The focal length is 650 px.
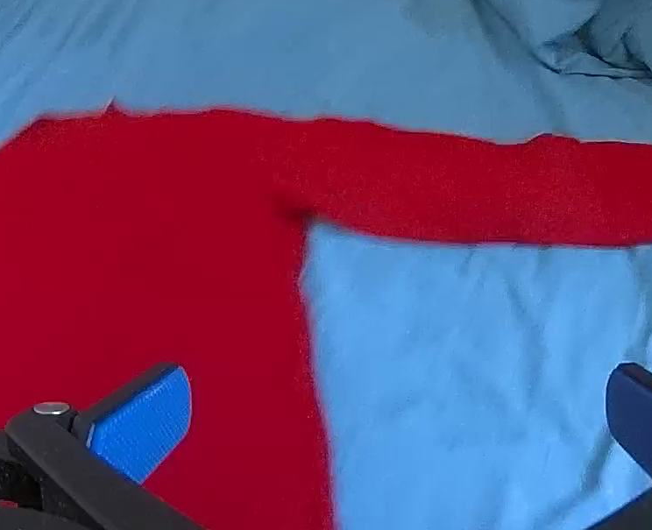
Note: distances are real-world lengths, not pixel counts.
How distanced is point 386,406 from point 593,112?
1.329 ft

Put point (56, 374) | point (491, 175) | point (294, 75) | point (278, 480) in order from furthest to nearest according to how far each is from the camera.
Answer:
point (294, 75) > point (491, 175) > point (56, 374) > point (278, 480)

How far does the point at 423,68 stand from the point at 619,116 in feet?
0.80

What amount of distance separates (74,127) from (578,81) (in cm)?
58.8

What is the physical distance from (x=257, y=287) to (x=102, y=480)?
424 millimetres

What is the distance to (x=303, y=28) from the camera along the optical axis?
884 millimetres

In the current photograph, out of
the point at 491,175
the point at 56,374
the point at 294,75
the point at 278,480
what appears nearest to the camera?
the point at 278,480

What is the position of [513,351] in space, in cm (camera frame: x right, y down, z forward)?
(12.6, 6.0, 42.9)

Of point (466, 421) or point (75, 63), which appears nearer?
point (466, 421)

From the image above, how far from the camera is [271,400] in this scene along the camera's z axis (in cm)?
41.6

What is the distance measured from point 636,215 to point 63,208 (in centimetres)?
53.4

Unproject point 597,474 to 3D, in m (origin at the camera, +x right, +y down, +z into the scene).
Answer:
(0.157, 0.126, 0.350)

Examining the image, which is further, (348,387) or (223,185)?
(223,185)

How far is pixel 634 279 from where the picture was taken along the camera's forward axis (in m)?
0.46

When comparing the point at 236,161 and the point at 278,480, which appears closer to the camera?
the point at 278,480

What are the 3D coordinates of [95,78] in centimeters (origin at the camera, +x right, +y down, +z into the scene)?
(-32.4, -25.4, 84.7)

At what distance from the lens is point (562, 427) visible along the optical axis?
379 mm

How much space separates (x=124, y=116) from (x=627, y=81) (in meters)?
0.58

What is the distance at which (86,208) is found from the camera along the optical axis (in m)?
0.61

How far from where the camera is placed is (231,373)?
43.8 cm

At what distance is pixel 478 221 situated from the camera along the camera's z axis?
1.739 ft

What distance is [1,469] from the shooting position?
0.09 m

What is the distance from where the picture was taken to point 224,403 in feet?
1.37
